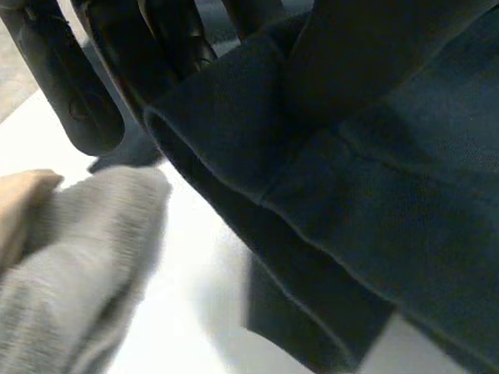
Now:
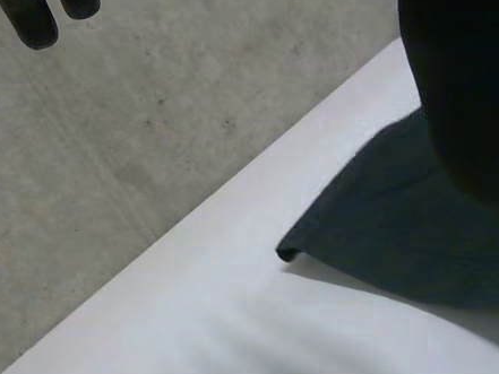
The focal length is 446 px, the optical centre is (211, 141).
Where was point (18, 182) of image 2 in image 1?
out of view
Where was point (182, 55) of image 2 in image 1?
out of view
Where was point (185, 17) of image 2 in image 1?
out of view
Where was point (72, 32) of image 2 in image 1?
out of view
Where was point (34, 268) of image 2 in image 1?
out of view
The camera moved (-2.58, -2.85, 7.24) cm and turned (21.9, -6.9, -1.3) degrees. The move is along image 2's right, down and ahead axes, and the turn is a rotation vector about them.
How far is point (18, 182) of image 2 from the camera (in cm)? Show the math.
Match in image 1: out of view, so can't triangulate
Depth by eye ≈ 60.1 cm
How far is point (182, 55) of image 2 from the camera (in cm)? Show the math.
Match in image 1: out of view, so can't triangulate
Depth by eye ≈ 72.0 cm
